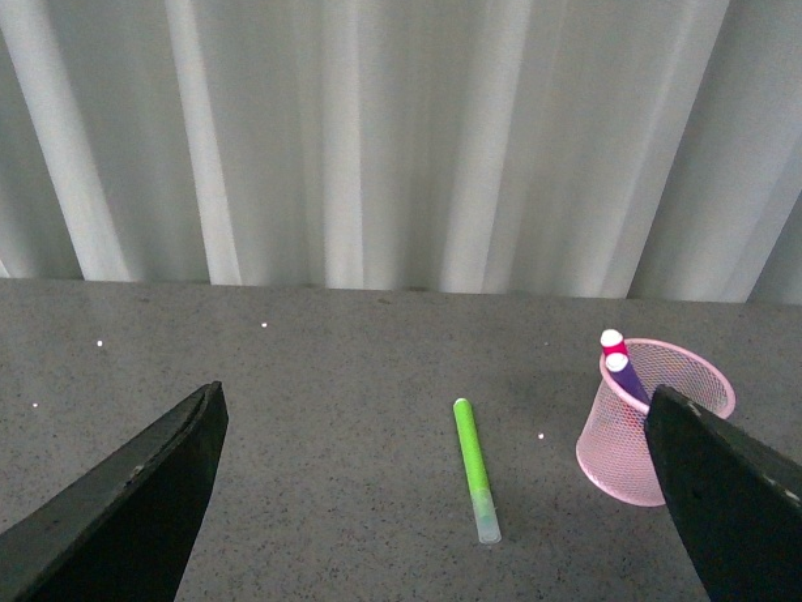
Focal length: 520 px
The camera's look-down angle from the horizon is 32°.
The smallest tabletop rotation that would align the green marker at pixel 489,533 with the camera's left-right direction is 86°.
